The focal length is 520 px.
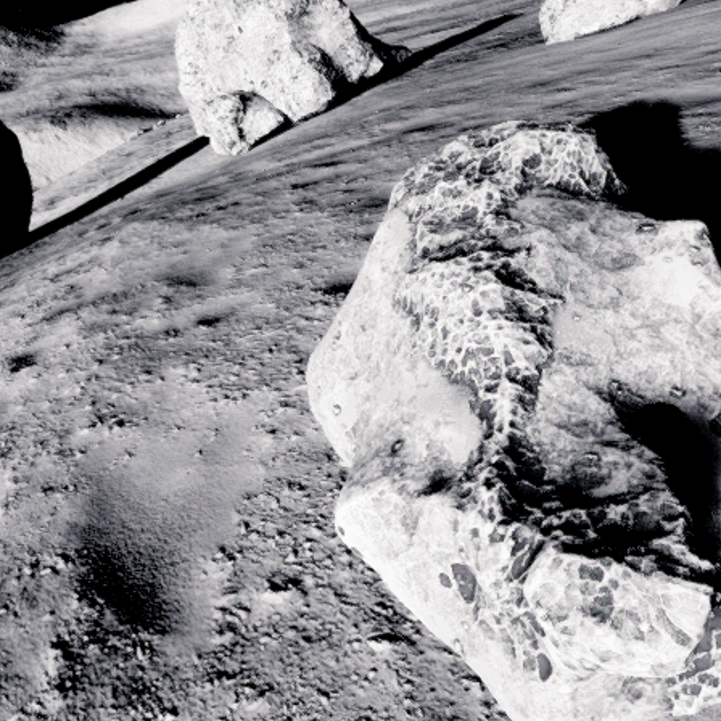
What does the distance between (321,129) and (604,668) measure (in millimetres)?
15386

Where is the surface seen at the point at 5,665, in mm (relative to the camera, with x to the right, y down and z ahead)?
(-1731, 1487, 2347)

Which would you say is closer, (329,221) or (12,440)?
(12,440)

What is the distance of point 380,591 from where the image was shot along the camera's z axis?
2.24 metres

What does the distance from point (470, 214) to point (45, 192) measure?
48447mm

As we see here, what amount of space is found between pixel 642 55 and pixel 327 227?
25.0ft

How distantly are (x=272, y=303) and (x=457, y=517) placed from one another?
360cm

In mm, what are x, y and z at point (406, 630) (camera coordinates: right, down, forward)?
(190, 1128, 2066)

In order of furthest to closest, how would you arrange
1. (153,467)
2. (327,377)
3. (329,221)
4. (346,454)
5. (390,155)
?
(390,155)
(329,221)
(153,467)
(327,377)
(346,454)

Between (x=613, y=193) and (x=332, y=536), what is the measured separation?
7.61 feet

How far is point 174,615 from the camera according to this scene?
7.77 feet

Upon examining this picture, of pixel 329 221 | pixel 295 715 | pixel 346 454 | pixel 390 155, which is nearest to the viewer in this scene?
pixel 295 715

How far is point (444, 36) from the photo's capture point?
133 feet

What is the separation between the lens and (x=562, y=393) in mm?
1938

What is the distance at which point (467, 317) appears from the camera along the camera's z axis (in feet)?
6.94

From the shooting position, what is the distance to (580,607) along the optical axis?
1.33 metres

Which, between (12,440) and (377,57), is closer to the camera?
(12,440)

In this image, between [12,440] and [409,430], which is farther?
[12,440]

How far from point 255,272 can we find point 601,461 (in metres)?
4.66

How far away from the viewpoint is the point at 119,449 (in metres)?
3.58

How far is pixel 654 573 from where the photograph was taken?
4.16 feet

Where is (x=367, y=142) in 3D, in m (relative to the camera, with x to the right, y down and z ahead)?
(0.12, -4.17, 10.37)

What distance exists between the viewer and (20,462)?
374 centimetres
